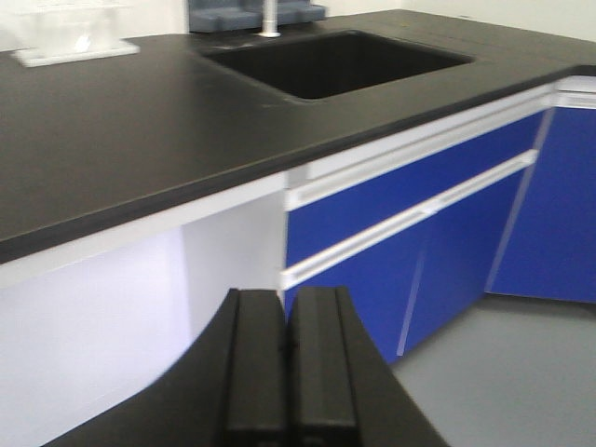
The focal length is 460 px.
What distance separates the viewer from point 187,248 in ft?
3.14

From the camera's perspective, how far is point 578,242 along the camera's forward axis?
1.26 m

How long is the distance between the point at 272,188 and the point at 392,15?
1.16 metres

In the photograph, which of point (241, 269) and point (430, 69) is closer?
point (241, 269)

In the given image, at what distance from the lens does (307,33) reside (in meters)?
1.20

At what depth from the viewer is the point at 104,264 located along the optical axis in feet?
2.88

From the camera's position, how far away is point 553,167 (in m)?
1.15

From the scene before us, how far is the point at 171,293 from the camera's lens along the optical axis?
1.01 metres

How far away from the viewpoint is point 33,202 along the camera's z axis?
0.45m

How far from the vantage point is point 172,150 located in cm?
56.7

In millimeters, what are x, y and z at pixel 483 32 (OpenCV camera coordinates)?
(548, -473, 1276)

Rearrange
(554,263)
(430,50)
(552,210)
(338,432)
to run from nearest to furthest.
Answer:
(338,432), (430,50), (552,210), (554,263)

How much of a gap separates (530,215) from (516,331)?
325mm

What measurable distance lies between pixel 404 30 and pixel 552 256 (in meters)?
0.76

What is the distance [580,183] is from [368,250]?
70.9 centimetres

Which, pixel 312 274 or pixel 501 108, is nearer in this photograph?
pixel 312 274

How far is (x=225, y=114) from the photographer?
68.1 cm

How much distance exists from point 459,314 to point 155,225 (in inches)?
43.05

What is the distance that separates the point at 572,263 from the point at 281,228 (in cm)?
104.4

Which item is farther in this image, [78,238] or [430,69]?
[430,69]

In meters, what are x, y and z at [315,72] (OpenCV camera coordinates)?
(0.080, -0.352, 1.234)

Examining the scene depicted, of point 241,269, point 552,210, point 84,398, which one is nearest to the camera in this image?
point 241,269

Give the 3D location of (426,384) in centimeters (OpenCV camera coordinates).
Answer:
(34.4, 44.0, 112.2)
